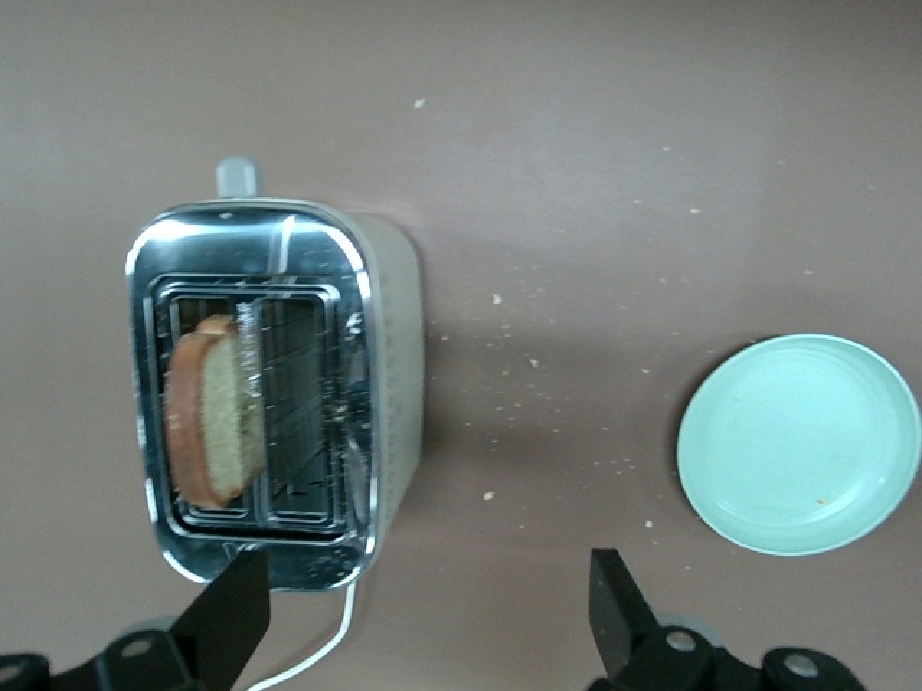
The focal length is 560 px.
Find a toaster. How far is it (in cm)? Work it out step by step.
Position in the image: (319, 281)
Edges: (270, 198), (284, 589)
Size in the image = sqrt((284 - 270)^2 + (589 - 198)^2) = 391 px
Real size: about 24.3 cm
Distance from the camera = focal length * real size / size in the image = 560 * 24.3 / 391 = 34.8 cm
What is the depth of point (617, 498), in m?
0.518
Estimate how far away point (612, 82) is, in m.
0.454
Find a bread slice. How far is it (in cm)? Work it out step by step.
Position in the image: (216, 452)
Edges: (205, 321), (220, 506)
Size in the image = sqrt((220 - 205)^2 + (506 - 321)^2) = 186 px
Real size: about 10.6 cm
Distance from the camera = focal length * real size / size in the image = 560 * 10.6 / 186 = 31.9 cm
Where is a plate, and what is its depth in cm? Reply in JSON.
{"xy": [798, 435], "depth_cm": 48.7}
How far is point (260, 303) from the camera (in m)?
0.327
